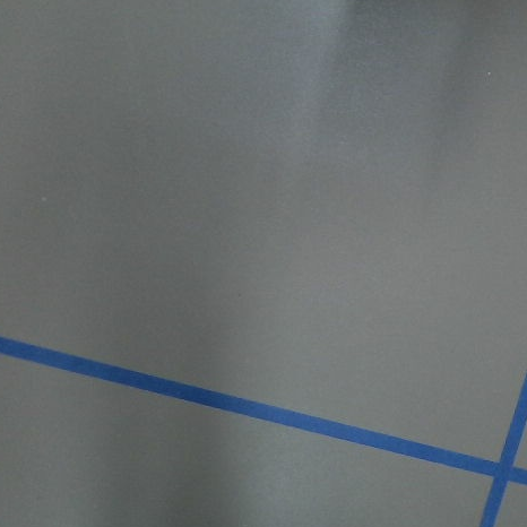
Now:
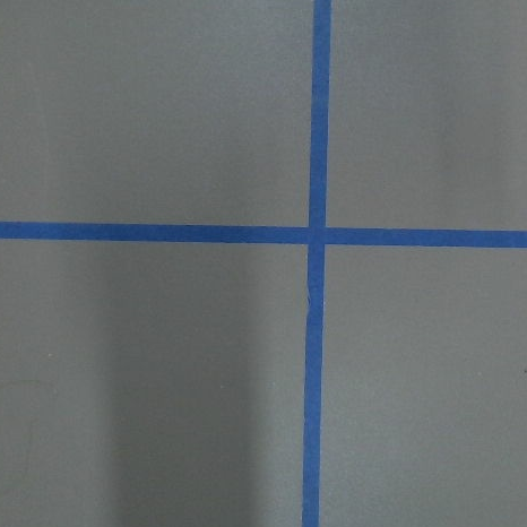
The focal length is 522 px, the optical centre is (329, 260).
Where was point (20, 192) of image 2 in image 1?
[259, 374]
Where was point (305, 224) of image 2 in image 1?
[496, 458]
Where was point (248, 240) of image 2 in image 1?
[445, 461]
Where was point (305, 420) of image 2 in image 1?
out of view
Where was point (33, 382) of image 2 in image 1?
out of view
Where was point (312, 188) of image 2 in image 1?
[511, 429]
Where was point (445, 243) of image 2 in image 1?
out of view
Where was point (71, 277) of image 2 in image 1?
[283, 459]
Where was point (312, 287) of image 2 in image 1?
[487, 512]
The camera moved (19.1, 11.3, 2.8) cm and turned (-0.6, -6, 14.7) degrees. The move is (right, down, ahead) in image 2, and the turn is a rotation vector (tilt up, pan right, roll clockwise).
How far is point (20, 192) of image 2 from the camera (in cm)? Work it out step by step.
Same point in image 1: (259, 374)
Lens distortion: small
Corrected for the turn = (259, 374) rotated by (0.6, 6, -14.7) degrees = (344, 375)
Disparity in x = 344 − 20 = 324 px
Pixels from centre = 344 − 329 = 15 px
Depth = (focal length × move right − pixels from centre × move ahead) ÷ disparity = (522 × 19.1 − 15 × 2.8) ÷ 324 = (9970.2 − 42) ÷ 324 = 9928.2 ÷ 324 = 30.6 cm
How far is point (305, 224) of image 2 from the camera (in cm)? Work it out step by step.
Same point in image 1: (496, 458)
Lens distortion: small
Corrected for the turn = (496, 458) rotated by (0.6, 6, -14.7) degrees = (604, 403)
Disparity in x = 604 − 305 = 299 px
Pixels from centre = 604 − 329 = 275 px
Depth = (focal length × move right − pixels from centre × move ahead) ÷ disparity = (522 × 19.1 − 275 × 2.8) ÷ 299 = (9970.2 − 770) ÷ 299 = 9200.2 ÷ 299 = 30.8 cm
